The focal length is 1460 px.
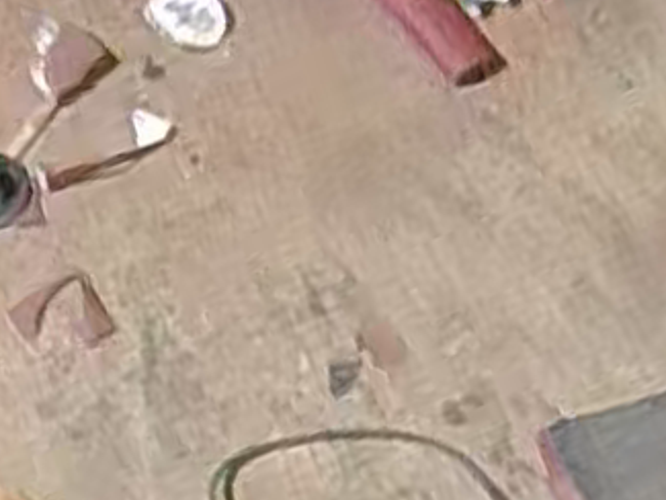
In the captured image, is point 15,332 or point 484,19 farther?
point 484,19

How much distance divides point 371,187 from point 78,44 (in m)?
0.352

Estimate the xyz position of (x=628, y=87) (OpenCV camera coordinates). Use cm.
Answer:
(31.6, -17.7, 162.0)

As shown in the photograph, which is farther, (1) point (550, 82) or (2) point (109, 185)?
(1) point (550, 82)

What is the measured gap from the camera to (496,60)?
1613 mm

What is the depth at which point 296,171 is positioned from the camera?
150.1 cm

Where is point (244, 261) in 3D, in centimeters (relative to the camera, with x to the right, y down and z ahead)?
(-8.7, 1.1, 144.5)

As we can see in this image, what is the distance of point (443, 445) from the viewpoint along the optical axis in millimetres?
1397

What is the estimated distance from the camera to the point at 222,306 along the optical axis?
4.654ft

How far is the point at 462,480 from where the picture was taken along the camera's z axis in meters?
1.387

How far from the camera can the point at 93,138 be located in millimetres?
1485

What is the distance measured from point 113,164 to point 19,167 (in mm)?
96

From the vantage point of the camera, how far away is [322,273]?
1.454 metres

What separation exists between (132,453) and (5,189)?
0.306m

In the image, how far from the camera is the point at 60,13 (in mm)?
1570

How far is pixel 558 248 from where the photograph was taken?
4.984ft

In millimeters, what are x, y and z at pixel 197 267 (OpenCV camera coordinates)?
(-133, 17, 1436)

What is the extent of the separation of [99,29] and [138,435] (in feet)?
1.523

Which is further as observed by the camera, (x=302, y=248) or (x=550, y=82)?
(x=550, y=82)

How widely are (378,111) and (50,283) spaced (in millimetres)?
394

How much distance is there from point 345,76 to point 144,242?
0.294 metres
